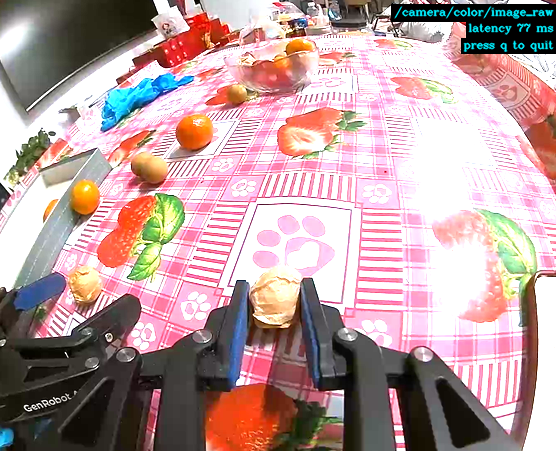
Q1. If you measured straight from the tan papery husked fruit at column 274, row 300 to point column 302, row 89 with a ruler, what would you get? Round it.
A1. 0.28 m

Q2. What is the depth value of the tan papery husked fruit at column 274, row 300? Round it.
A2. 0.11 m

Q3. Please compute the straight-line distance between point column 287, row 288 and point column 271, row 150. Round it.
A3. 0.14 m

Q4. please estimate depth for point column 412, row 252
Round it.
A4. 0.13 m

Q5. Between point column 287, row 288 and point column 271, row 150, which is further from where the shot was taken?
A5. Point column 271, row 150

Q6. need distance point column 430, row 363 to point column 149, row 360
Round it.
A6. 0.09 m

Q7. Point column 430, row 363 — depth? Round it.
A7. 0.06 m

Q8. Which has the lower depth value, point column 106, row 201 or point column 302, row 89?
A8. Point column 106, row 201

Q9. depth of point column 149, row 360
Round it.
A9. 0.07 m

